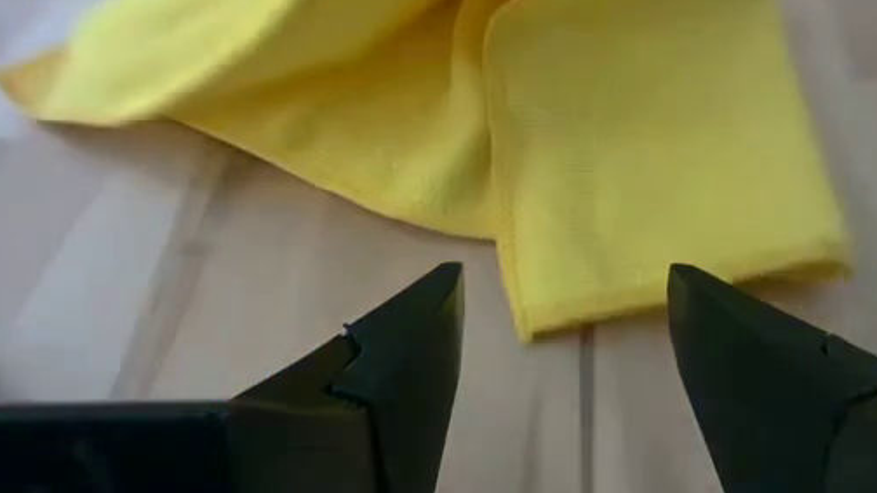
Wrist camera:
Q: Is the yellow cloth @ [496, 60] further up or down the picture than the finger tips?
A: up
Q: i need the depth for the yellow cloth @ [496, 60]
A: about 18.3 cm
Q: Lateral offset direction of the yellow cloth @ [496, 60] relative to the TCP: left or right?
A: left
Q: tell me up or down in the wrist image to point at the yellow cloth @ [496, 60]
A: up
